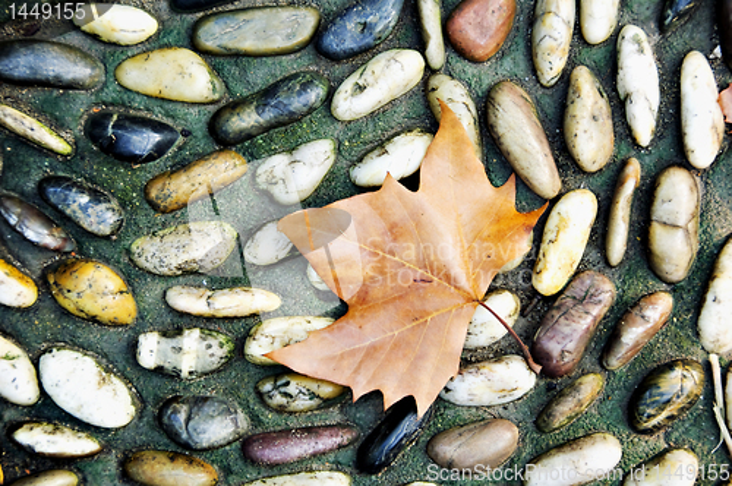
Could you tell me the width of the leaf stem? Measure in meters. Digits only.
0.002

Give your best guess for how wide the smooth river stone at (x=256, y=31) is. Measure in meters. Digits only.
0.022

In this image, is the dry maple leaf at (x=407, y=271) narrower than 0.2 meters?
yes

